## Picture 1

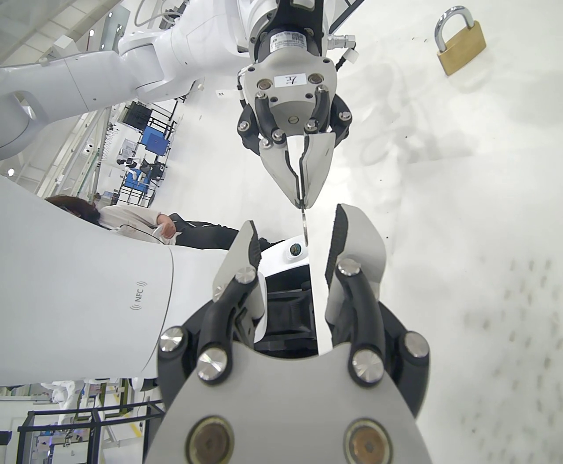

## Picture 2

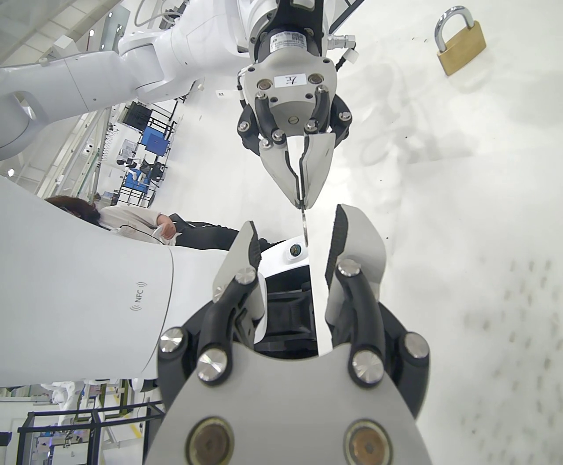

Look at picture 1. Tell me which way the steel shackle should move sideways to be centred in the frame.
left
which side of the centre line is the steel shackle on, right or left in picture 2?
right
